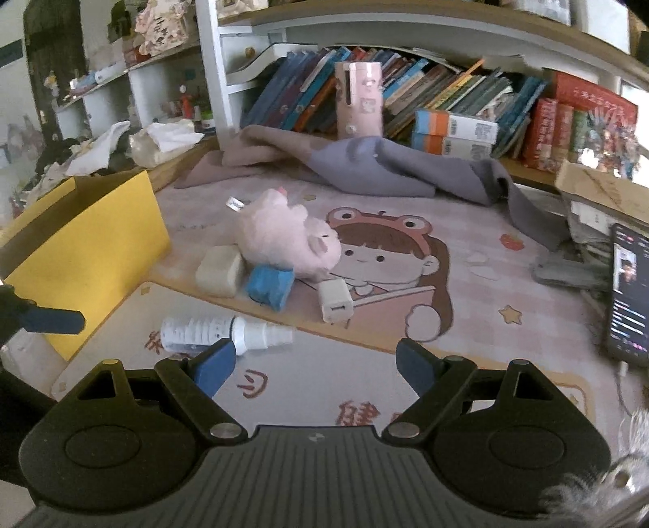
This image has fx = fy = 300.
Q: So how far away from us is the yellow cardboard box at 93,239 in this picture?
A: The camera is 26.4cm from the yellow cardboard box at 93,239.
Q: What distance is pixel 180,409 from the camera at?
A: The depth is 6.2cm.
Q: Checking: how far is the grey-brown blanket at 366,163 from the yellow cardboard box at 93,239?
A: 38.4cm or so.
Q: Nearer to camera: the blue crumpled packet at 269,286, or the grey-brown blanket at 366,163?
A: Should be the blue crumpled packet.
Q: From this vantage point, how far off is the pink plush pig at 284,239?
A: The pink plush pig at 284,239 sits about 28.6cm away.
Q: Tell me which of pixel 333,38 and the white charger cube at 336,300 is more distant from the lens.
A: The more distant is pixel 333,38.
